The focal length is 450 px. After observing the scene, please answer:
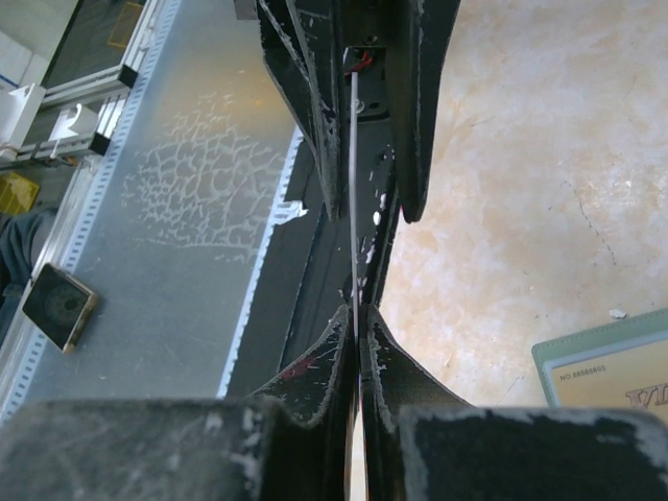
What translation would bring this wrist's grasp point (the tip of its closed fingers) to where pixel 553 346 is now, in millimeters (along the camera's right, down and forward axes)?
(127, 37, 118)

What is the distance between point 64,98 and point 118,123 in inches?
7.48

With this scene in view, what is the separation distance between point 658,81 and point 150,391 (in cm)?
50.8

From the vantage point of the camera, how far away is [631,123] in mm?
286

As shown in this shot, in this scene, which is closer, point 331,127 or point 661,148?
point 331,127

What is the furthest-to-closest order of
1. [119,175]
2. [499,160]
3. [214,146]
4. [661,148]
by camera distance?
[119,175], [214,146], [499,160], [661,148]

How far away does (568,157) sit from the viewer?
305 mm

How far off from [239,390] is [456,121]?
29.6 cm

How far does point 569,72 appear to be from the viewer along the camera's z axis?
324 mm

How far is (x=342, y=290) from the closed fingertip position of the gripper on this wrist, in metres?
0.226

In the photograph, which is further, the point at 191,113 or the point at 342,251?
the point at 191,113

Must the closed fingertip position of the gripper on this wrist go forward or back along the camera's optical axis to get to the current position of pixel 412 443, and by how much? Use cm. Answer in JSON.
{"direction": "back", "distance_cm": 11.5}

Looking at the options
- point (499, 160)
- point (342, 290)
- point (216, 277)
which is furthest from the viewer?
point (216, 277)

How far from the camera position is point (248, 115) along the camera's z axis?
0.529 metres

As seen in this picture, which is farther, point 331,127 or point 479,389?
point 479,389

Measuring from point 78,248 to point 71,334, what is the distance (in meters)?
0.142

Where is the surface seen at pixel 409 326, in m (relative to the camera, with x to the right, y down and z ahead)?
(0.057, 0.056, 0.333)

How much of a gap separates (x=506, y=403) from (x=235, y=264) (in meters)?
0.286

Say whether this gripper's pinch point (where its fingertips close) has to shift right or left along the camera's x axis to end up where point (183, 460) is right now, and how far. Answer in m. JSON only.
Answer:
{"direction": "left", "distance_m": 0.019}

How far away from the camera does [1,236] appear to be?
0.955 m

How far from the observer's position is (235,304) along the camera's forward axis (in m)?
0.438

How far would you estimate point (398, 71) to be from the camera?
13.1 cm

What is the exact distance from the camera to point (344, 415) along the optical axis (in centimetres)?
7.6

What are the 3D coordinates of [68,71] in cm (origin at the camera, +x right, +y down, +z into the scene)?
(-199.1, -134.8, 355.0)

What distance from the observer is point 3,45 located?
3852 millimetres

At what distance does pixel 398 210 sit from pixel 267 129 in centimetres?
20.3

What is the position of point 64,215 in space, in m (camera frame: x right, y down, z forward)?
(-0.405, -0.053, 0.711)
